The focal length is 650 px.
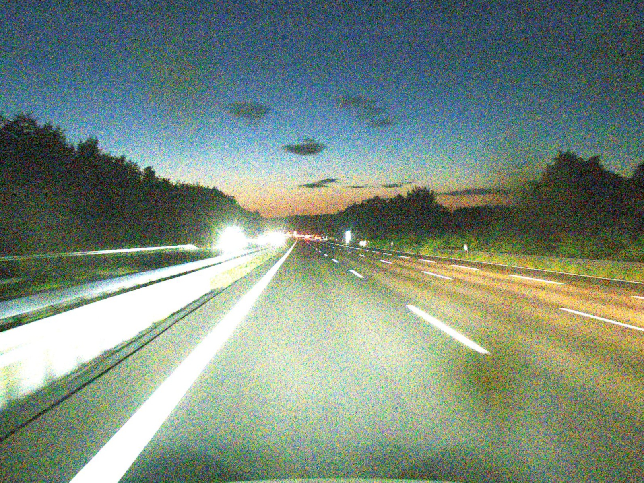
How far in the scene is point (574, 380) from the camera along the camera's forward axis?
7.44 m

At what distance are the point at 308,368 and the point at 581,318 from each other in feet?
25.7

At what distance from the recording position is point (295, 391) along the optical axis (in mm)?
6644

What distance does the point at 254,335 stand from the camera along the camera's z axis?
10479mm

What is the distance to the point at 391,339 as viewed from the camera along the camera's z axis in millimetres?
10100

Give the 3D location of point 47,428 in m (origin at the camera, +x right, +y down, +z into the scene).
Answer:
(-2.23, 1.45, 5.27)

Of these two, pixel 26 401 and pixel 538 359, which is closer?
pixel 26 401

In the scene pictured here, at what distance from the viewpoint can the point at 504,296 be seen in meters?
18.5

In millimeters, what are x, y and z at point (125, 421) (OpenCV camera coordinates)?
(-1668, 1459, 5513)

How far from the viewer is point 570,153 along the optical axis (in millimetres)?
55207

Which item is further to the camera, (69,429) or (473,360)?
(473,360)

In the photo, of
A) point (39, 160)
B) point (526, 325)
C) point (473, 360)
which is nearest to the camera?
point (473, 360)

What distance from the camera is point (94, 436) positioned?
510 cm

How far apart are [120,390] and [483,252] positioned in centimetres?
4916

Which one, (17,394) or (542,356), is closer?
(17,394)

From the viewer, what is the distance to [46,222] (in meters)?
66.4

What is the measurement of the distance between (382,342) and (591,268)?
27041 millimetres

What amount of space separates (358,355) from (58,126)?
74.3m

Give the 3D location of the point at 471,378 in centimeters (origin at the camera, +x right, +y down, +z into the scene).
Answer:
(169, 147, 732)

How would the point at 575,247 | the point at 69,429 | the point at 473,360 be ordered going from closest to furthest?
1. the point at 69,429
2. the point at 473,360
3. the point at 575,247

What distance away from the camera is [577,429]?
214 inches

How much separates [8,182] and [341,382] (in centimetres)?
6321

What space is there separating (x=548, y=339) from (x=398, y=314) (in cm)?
371
